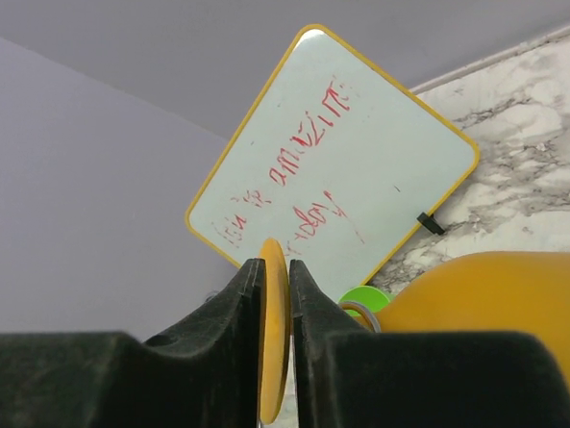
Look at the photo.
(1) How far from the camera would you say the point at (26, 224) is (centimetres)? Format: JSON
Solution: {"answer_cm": 64.9}
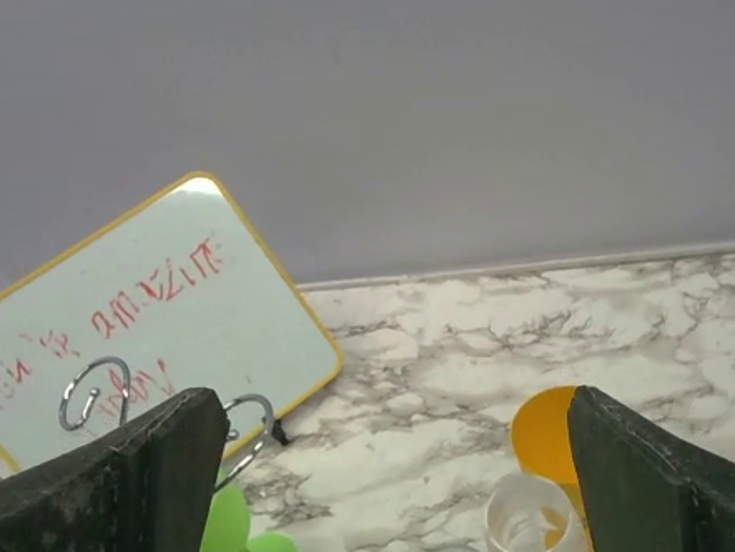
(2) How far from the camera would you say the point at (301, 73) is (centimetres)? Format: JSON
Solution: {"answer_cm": 70.3}
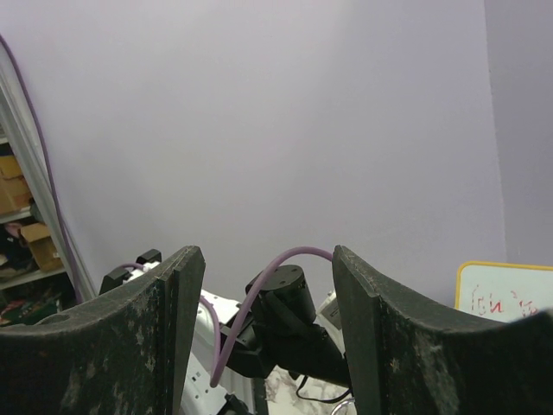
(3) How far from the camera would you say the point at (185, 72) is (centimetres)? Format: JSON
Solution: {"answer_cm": 69.0}
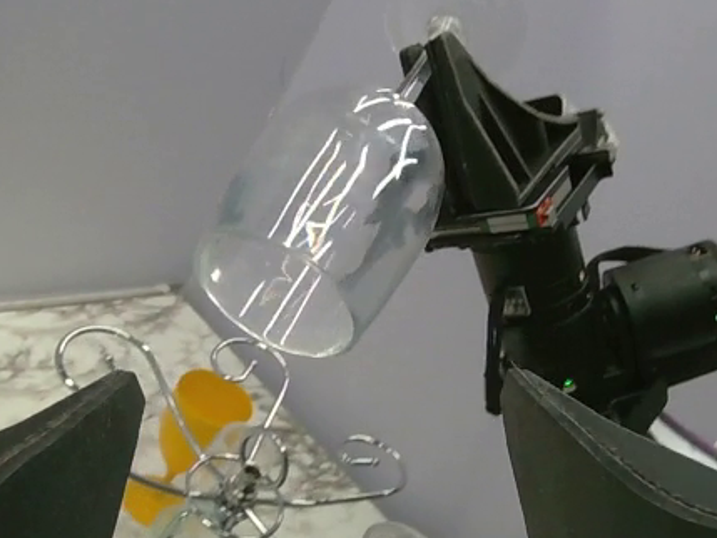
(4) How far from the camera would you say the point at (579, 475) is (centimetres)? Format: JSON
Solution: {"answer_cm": 10.0}
